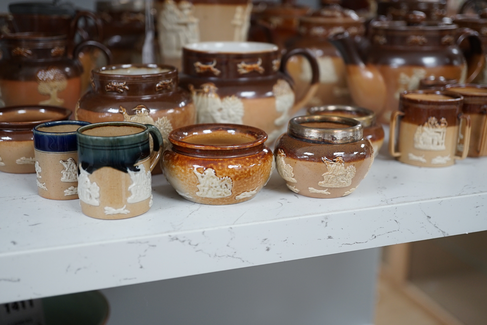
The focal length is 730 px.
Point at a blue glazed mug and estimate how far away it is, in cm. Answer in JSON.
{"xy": [56, 159], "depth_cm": 60.7}
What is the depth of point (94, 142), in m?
0.566
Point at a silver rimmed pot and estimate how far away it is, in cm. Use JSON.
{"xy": [323, 156], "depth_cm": 61.0}
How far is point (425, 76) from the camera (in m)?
0.800
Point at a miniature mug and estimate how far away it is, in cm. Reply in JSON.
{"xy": [116, 168], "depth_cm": 57.0}
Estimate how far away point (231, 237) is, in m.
0.585
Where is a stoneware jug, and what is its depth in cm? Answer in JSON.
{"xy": [243, 84], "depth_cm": 70.9}
